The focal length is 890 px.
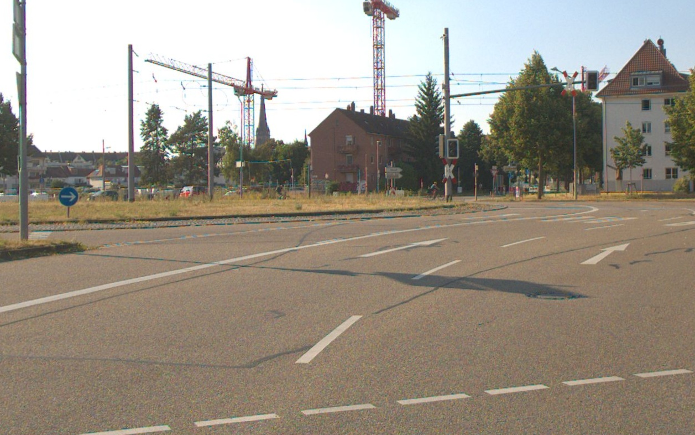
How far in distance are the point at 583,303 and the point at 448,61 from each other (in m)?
35.8

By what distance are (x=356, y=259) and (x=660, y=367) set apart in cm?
999

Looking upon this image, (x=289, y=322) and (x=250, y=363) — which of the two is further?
(x=289, y=322)

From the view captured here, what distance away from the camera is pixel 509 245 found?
19562mm

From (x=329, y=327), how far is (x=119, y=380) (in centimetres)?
277

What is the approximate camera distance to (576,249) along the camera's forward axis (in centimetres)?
1849

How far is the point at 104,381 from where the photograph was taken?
6873 mm

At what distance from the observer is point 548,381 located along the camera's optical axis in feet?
22.1

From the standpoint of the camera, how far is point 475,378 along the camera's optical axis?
693cm

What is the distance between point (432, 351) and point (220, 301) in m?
4.15

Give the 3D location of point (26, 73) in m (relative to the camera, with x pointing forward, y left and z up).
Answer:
(18.93, 6.68, 2.86)

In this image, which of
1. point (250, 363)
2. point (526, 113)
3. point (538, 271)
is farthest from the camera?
point (526, 113)

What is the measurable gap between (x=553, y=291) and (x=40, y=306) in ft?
21.8

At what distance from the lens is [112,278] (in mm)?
14021

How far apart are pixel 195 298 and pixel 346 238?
10.8 meters

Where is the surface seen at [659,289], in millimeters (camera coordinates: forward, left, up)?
(12008, -4248, -944)

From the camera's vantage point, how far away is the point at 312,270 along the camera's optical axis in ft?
49.2

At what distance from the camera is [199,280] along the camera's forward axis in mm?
13841

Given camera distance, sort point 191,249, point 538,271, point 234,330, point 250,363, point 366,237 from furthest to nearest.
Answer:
1. point 366,237
2. point 191,249
3. point 538,271
4. point 234,330
5. point 250,363

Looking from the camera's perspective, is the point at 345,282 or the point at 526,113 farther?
the point at 526,113

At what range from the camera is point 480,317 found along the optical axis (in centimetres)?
988

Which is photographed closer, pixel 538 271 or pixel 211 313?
pixel 211 313

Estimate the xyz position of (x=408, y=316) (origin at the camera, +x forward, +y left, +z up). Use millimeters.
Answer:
(10033, -684, -1054)
